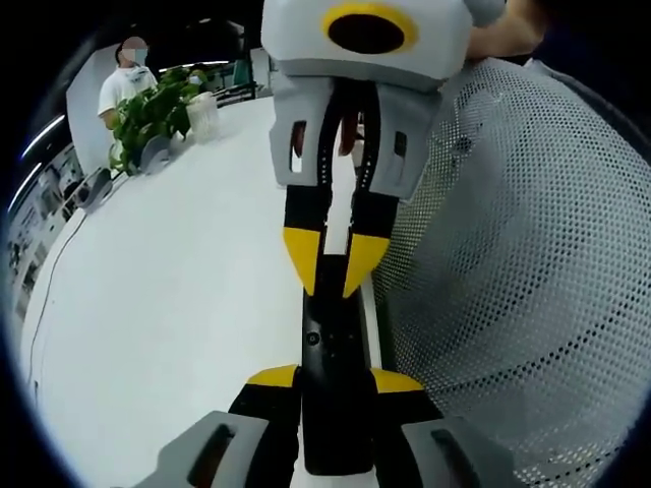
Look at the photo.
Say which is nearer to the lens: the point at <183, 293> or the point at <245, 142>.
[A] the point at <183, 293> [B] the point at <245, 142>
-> [A] the point at <183, 293>
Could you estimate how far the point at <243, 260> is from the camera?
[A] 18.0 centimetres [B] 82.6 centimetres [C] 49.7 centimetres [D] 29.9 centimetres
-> [A] 18.0 centimetres
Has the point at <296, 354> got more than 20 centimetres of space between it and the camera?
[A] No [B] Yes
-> [A] No
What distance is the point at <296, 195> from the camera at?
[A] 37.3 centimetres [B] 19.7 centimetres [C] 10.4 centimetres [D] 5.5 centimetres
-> [C] 10.4 centimetres
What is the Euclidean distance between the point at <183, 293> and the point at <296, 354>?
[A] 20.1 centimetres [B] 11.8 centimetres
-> [B] 11.8 centimetres
